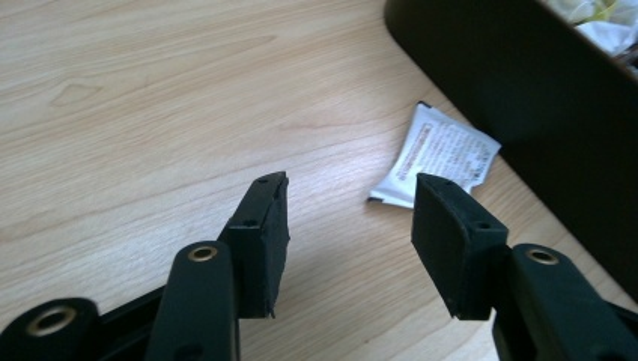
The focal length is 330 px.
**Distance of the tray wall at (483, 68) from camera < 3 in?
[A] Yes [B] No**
[B] No

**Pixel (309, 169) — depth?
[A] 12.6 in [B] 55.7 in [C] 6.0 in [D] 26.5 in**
[C] 6.0 in

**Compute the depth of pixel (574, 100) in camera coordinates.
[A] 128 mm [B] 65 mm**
[A] 128 mm

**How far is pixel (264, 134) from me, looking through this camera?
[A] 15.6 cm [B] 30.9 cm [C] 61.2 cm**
[A] 15.6 cm

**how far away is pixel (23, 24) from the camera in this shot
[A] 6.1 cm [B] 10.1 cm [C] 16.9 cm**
[C] 16.9 cm

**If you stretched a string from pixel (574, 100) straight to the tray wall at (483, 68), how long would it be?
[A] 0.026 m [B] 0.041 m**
[B] 0.041 m

